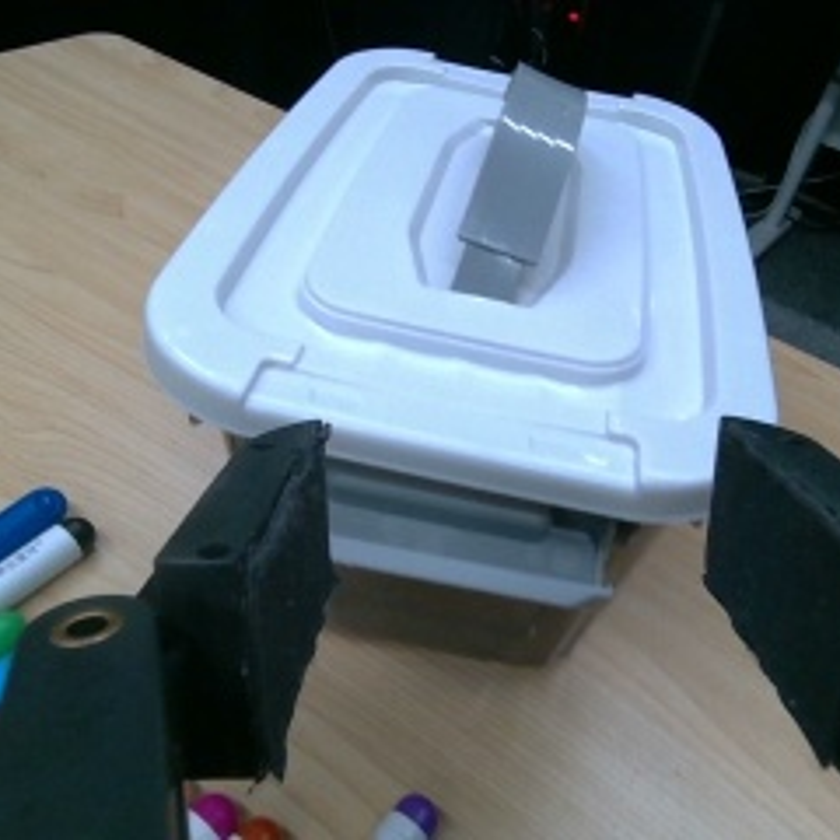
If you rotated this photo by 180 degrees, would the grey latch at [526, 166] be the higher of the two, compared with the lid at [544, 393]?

No

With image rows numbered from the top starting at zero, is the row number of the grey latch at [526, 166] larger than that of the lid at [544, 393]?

No

